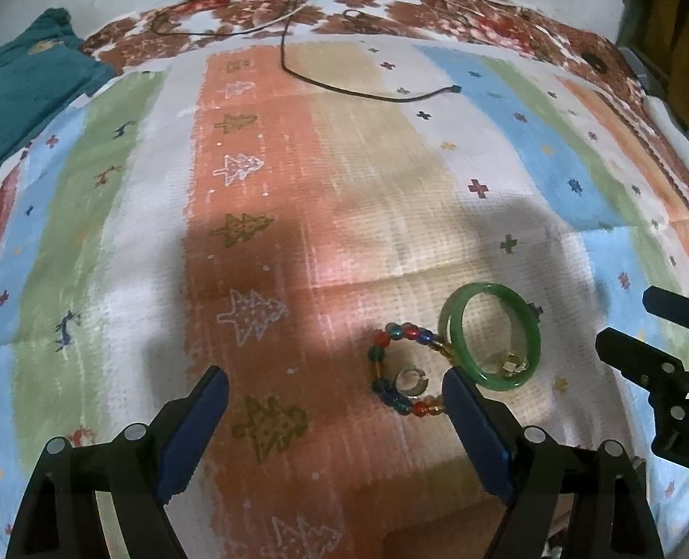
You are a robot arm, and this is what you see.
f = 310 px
Q: Say which is nearer to the lens: the spot at pixel (416, 302) or the spot at pixel (292, 529).
A: The spot at pixel (292, 529)
Q: The spot at pixel (148, 444) closer than 13 cm to the lens? (yes/no)
A: Yes
Q: Judge whether the spot at pixel (360, 280) lies more than 49 cm away from the camera. (yes/no)
A: No
Q: What's the camera depth reading for the spot at pixel (481, 308)?
A: 19.4 cm
Q: Checking: how far is the spot at pixel (185, 210) from my camera right now?
A: 21.0 cm
Q: How far back from the lens is the spot at pixel (430, 285)?
A: 19.9 cm
